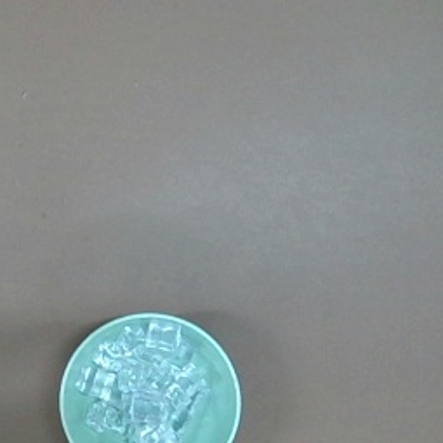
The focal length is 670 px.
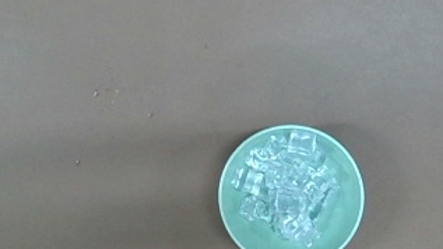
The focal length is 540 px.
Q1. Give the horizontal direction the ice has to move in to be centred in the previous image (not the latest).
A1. Right

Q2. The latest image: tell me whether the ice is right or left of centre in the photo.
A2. Right

